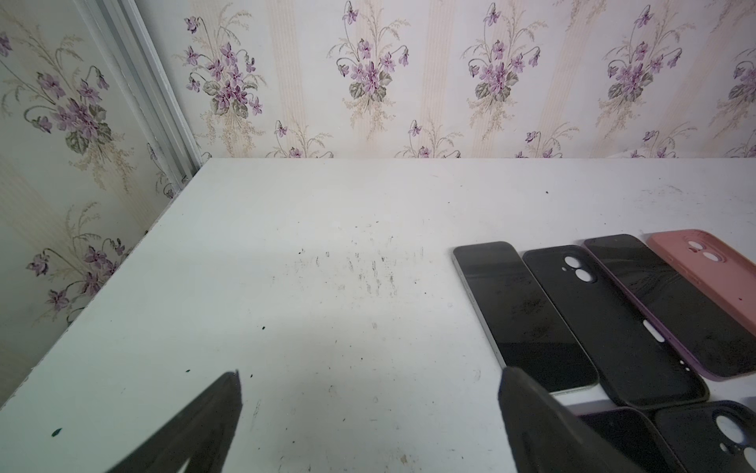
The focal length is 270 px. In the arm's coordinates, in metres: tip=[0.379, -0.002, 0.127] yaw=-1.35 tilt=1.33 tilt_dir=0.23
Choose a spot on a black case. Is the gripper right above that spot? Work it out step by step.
Black case: at (647, 378)
Spot straight below the gripper: (375, 469)
Error right in the picture ≈ 0.216 m
Error up in the picture ≈ 0.050 m
Picture right, in the arm's axes = (cos(yaw), sin(yaw)) = (cos(-1.35), sin(-1.35)) = (0.219, -0.976)
Picture up, in the arm's axes = (-sin(yaw), cos(yaw)) = (0.976, 0.219)
Move = error right · picture right + error up · picture up = 0.216 · (0.219, -0.976) + 0.050 · (0.976, 0.219) = (0.096, -0.200) m
Goal = tip + move = (0.379, -0.002) + (0.096, -0.200) = (0.475, -0.202) m
Distance to move = √(0.096² + (-0.200)²) = 0.222 m
Lined up (within 0.02 m)? 0.222 ≥ 0.02, so no
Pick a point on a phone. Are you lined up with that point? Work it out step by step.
Phone: at (531, 339)
Spot straight below the gripper: (375, 469)
Error right in the picture ≈ 0.138 m
Error up in the picture ≈ 0.080 m
Picture right, in the arm's axes = (cos(yaw), sin(yaw)) = (cos(-1.35), sin(-1.35)) = (0.219, -0.976)
Picture up, in the arm's axes = (-sin(yaw), cos(yaw)) = (0.976, 0.219)
Move = error right · picture right + error up · picture up = 0.138 · (0.219, -0.976) + 0.080 · (0.976, 0.219) = (0.108, -0.117) m
Goal = tip + move = (0.379, -0.002) + (0.108, -0.117) = (0.487, -0.119) m
Distance to move = √(0.108² + (-0.117)²) = 0.159 m
Lined up (within 0.02 m)? 0.159 ≥ 0.02, so no
